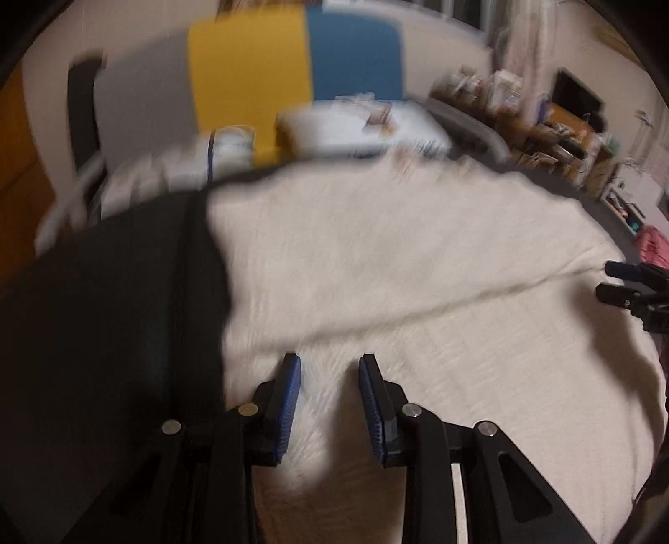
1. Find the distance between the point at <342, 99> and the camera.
68.4 cm.
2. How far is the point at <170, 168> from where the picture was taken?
47.4 cm.
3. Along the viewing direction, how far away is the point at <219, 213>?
17.6 cm.
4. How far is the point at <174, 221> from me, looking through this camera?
22.7 cm.
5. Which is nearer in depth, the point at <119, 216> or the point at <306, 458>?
The point at <306, 458>.
